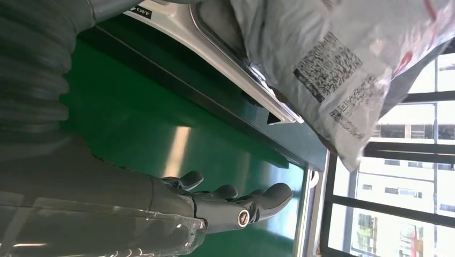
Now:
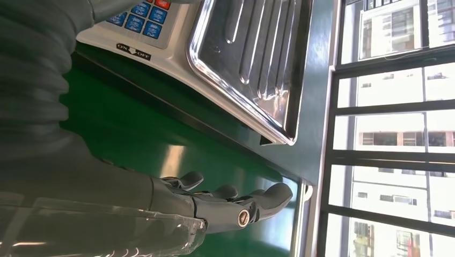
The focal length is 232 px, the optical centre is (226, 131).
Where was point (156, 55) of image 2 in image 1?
[158, 12]
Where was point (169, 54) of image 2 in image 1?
[171, 11]
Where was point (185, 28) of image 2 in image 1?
out of view
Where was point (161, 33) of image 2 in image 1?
out of view
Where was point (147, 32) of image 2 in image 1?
out of view
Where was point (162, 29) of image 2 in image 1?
out of view
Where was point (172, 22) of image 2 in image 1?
out of view
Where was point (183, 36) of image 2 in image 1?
out of view
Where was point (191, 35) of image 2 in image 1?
out of view
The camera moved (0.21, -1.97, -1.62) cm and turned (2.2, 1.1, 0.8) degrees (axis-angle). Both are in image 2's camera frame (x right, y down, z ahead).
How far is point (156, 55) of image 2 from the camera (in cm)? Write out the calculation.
In image 1: (158, 12)
Lens distortion: small
With the camera's turn undone = (158, 12) rotated by (-2.2, -1.1, -0.8) degrees = (153, 23)
Disparity in y = 23 - 55 = -32 px
Pixels from centre = 23 - 131 = -108 px
Depth = (focal length * move down - pixels from centre * move ahead) / disparity = (232 * (-1.97) - (-108) * (-1.62)) / (-32) = (-457.04 - 174.96) / (-32) = -632 / (-32) = 19.8 cm
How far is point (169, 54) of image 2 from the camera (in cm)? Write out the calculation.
In image 1: (171, 11)
Lens distortion: small
With the camera's turn undone = (171, 11) rotated by (-2.2, -1.1, -0.8) degrees = (166, 22)
Disparity in y = 22 - 54 = -32 px
Pixels from centre = 22 - 131 = -109 px
Depth = (focal length * move down - pixels from centre * move ahead) / disparity = (232 * (-1.97) - (-109) * (-1.62)) / (-32) = (-457.04 - 176.58) / (-32) = -633.62 / (-32) = 19.8 cm
